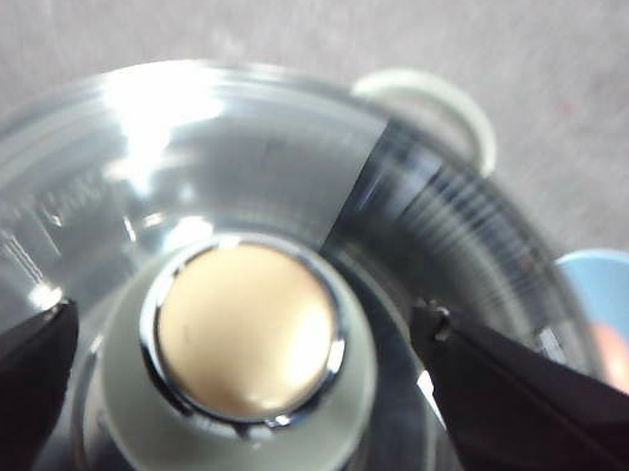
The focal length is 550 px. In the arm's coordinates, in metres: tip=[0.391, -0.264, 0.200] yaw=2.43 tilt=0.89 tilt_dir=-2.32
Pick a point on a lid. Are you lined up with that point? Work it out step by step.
Lid: at (133, 165)
Where the gripper would land if lowered straight down: (247, 314)
Gap right in the image ≈ -0.042 m
Gap up in the image ≈ 0.078 m
Image right, in the arm's axes = (cos(yaw), sin(yaw)) = (cos(2.43), sin(2.43)) = (-0.757, 0.653)
Image up, in the arm's axes = (-sin(yaw), cos(yaw)) = (-0.653, -0.757)
Move = gap right × image right + gap up × image up = -0.042 × (-0.757, 0.653) + 0.078 × (-0.653, -0.757) = (-0.019, -0.086) m
New position = tip + move = (0.391, -0.264) + (-0.019, -0.086) = (0.372, -0.350) m
Length of the move = √((-0.019)² + (-0.086)²) = 0.088 m
Lined up (within 0.02 m)? 0.088 ≥ 0.02, so no
